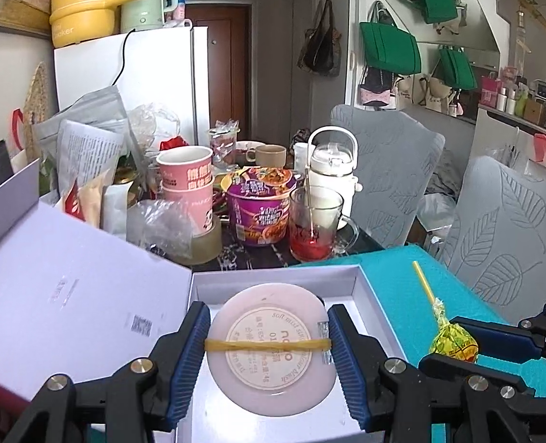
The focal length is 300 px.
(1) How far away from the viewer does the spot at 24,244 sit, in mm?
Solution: 217
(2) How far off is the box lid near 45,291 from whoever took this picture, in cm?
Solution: 20.0
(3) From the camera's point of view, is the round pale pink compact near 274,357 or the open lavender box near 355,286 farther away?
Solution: open lavender box
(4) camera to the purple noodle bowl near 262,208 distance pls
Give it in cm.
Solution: 47.4
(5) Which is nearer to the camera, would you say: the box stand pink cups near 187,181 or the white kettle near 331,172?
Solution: box stand pink cups
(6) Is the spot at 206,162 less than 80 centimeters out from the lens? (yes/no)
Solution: yes
